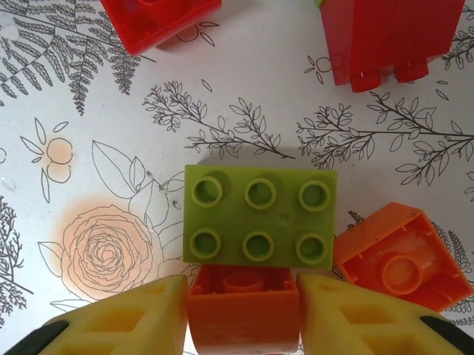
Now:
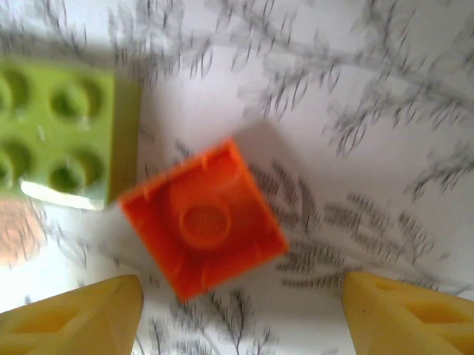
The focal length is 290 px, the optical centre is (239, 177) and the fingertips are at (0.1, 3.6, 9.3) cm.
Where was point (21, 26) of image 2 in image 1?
[232, 134]
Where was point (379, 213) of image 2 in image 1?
out of view
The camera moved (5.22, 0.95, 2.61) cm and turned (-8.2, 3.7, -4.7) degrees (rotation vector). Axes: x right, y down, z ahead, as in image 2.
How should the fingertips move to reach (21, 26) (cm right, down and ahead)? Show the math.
Same point in image 1: (232, 134)
Lens distortion: small
Corrected for the turn = (232, 134) rotated by (8.2, -3.7, 4.7) degrees = (218, 89)
Shift in x = 218 - 21 = 197 px
Pixels from centre = 218 - 239 = -21 px
Depth = (focal length * move right - pixels from centre * move ahead) / shift = (290 * 5.22 - (-21) * 2.61) / 197 = (1513.8 - (-54.81)) / 197 = 1568.61 / 197 = 8.0 cm
Right of the camera = (x - centre x) * depth / focal length = (21 - 239) * 8.0 / 290 = -6.0 cm
Down from the camera = (y - centre y) * depth / focal length = (26 - 177) * 8.0 / 290 = -4.2 cm
Offset = (right, down, depth) - fingertips = (-6.0, -4.2, 8.0) - (0.1, 3.6, 9.3) = (-6.1, -7.8, -1.3) cm
Between the fingers? no
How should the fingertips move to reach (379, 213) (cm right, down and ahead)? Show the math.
Same point in image 1: out of view, so can't triangulate
Depth by eye ~ 9.0 cm
Right of the camera = (x - centre x) * depth / focal length = (379 - 239) * 9.0 / 290 = 4.3 cm
Down from the camera = (y - centre y) * depth / focal length = (213 - 177) * 9.0 / 290 = 1.1 cm
Offset = (right, down, depth) - fingertips = (4.3, 1.1, 9.0) - (0.1, 3.6, 9.3) = (4.2, -2.5, -0.3) cm
Between the fingers? no
